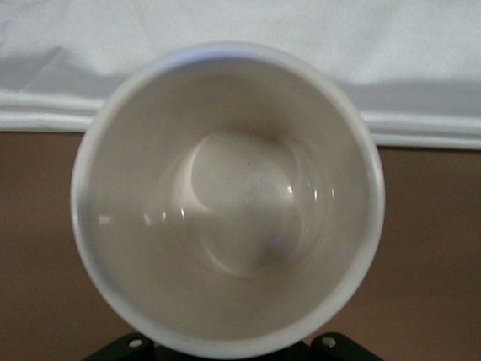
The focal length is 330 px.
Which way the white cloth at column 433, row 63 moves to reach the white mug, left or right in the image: left.
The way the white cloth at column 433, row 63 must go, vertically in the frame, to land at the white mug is down.
